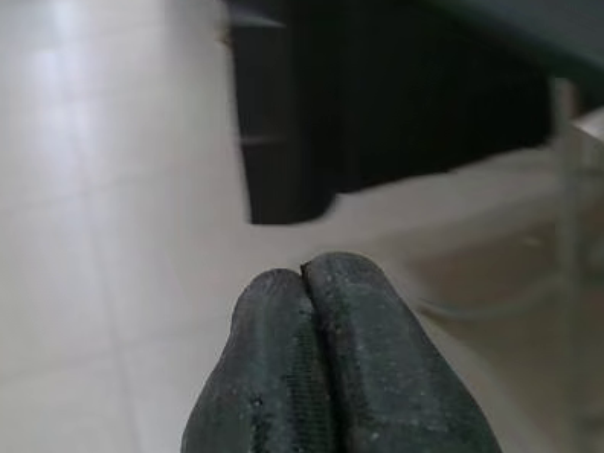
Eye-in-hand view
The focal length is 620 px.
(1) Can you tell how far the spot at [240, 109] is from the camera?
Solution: Approximately 87.3 centimetres.
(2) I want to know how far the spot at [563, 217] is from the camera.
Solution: Depth: 67.0 centimetres.
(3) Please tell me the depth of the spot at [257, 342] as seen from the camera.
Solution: I'd say 7.3 centimetres.
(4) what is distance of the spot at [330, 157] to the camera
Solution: Maybe 92.5 centimetres.
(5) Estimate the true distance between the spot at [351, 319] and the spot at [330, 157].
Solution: Straight line: 85.9 centimetres.
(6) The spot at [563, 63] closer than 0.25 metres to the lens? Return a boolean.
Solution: false
